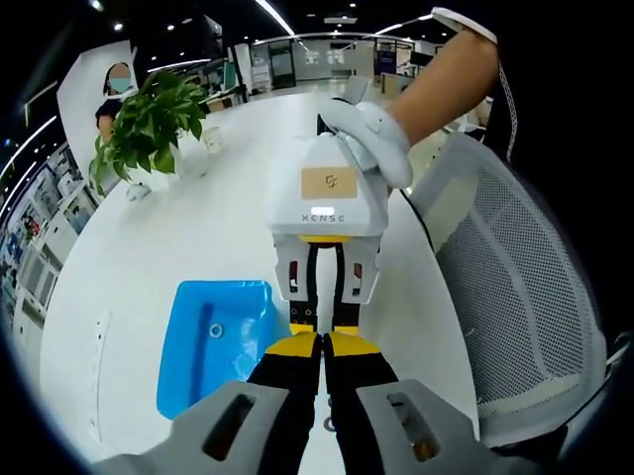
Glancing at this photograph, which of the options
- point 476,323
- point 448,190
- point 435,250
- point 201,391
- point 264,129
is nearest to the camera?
point 201,391

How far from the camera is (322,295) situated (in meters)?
0.25

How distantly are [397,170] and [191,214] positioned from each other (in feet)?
1.41

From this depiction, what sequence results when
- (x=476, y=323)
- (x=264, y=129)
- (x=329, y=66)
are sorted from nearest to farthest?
(x=476, y=323) < (x=264, y=129) < (x=329, y=66)

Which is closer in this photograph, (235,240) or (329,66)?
(235,240)

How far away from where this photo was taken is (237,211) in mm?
375

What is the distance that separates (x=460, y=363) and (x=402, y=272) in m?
0.14

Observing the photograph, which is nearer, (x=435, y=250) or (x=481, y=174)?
(x=481, y=174)

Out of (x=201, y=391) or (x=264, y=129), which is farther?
(x=264, y=129)

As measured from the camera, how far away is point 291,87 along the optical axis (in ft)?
16.38

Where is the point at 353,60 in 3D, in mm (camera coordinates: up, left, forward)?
(5019, -877, 4261)

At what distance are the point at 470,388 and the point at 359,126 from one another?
0.909 ft

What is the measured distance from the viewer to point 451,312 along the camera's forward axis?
217 mm

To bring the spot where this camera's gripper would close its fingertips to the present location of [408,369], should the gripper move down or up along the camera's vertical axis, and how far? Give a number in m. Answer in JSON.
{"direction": "down", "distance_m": 0.082}

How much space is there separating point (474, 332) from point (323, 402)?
0.22m

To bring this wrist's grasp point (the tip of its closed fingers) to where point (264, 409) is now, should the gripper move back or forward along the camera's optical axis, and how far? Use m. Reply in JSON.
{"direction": "back", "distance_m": 0.071}

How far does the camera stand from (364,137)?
89 millimetres

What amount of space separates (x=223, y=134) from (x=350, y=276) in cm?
88.6

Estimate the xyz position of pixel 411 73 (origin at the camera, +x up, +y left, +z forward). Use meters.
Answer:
(4.090, -2.216, 3.615)

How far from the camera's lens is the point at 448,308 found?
221mm

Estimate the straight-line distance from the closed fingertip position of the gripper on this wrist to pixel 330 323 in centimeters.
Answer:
11.7

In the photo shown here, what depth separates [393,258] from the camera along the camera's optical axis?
280mm

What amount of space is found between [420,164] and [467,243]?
1.97 m

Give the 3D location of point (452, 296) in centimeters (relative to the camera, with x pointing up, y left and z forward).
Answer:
(-9.4, -21.2, 28.4)

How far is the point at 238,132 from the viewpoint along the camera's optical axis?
740mm

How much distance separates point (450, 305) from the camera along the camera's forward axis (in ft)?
0.73

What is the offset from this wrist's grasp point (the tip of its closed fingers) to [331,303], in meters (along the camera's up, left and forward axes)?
(-0.019, -0.008, 0.128)
